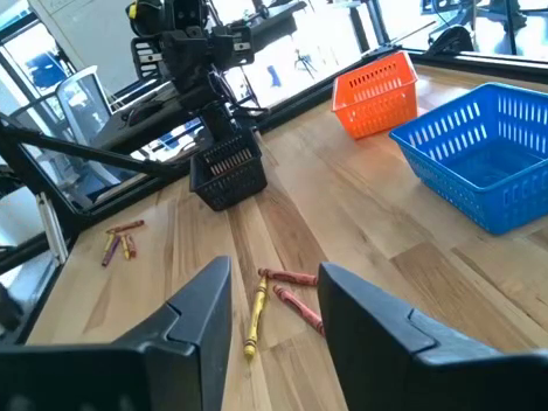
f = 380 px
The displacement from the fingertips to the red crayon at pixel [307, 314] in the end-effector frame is 3.7 cm to the right, 13.4 cm down and 16.6 cm forward.
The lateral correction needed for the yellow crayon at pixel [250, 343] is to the left.
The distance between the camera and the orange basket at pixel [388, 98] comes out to 48.5 cm.
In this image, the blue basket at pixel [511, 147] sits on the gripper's right.
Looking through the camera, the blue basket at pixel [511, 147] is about 36.1 cm away.
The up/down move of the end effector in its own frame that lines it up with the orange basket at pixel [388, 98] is 2.0 cm up.
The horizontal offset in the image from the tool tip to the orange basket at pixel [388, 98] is 16.6 cm to the right.
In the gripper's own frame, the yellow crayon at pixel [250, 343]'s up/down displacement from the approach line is 15.8 cm down.
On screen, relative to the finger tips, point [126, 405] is lower.
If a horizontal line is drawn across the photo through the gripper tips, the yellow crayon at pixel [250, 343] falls below it.
